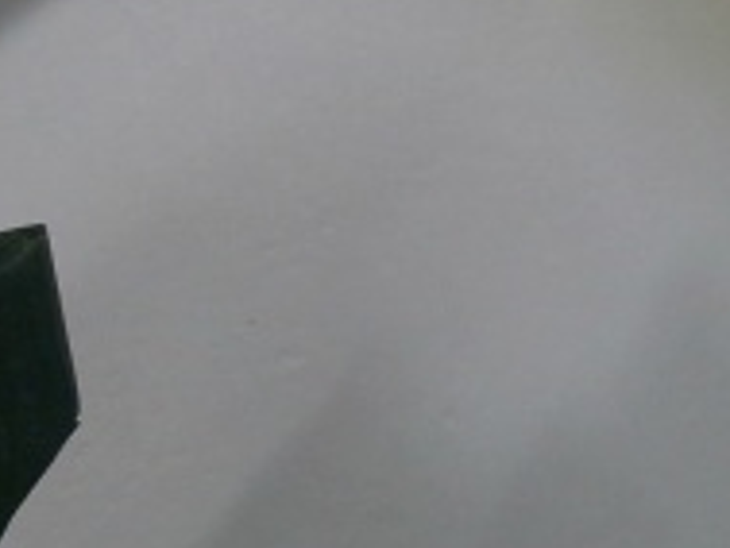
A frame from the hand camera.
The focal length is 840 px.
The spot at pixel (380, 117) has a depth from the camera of 6.4 inches.
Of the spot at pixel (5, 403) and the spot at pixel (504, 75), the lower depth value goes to the spot at pixel (5, 403).
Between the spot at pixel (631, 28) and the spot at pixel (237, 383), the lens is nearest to the spot at pixel (237, 383).
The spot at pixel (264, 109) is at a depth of 6.6 inches.
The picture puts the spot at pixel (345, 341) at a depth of 5.5 inches.
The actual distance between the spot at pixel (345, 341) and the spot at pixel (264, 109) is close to 2.1 inches.
